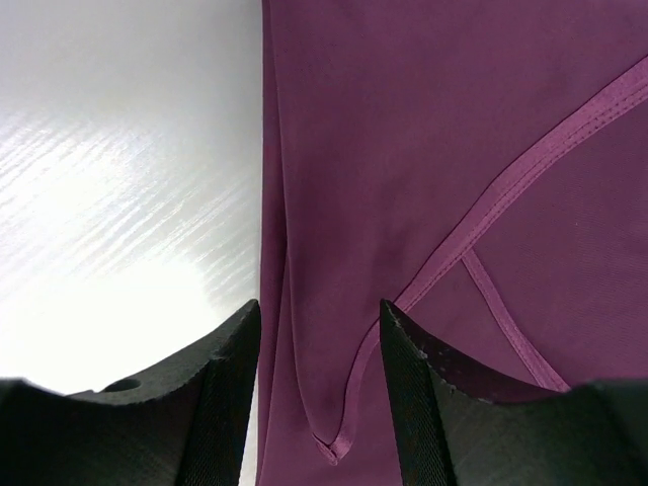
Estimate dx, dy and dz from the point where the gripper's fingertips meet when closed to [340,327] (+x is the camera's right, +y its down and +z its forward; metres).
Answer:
(0.011, 0.019, 0.038)

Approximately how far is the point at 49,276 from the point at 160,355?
0.056 metres

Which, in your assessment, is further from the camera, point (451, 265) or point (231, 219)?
point (451, 265)

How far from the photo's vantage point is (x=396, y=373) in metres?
0.107

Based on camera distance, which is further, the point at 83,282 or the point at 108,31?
the point at 83,282

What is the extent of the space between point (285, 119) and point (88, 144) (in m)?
0.074

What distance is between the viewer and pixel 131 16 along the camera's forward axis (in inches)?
5.46

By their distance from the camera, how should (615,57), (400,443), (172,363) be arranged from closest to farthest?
(172,363) < (400,443) < (615,57)

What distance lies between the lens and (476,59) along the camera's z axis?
16.8cm

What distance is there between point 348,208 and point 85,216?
0.348 ft

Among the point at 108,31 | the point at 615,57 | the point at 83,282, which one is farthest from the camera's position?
the point at 615,57

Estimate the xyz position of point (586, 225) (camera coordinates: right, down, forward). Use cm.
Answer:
(13.8, -1.0, 20.4)

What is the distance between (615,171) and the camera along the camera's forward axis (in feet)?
0.652

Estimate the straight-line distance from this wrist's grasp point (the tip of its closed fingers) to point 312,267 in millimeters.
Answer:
28

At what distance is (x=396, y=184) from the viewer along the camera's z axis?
175 millimetres

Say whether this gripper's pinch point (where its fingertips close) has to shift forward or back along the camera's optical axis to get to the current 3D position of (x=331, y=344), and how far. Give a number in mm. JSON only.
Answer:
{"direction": "forward", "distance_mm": 40}

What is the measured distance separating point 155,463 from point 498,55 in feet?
0.618

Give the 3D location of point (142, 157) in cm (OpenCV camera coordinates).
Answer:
(-7.0, -3.3, 15.2)

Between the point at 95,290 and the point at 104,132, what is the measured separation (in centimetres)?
6.4

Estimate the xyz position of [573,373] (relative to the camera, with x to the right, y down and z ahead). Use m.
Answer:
(0.146, 0.075, 0.228)

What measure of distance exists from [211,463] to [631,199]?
23.4 cm

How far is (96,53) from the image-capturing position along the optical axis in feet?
0.458

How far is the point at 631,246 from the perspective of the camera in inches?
8.45

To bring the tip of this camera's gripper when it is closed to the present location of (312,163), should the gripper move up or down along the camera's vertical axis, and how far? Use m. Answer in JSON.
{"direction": "up", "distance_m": 0.054}

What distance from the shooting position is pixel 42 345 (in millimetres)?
164

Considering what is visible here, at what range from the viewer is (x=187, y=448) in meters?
0.067
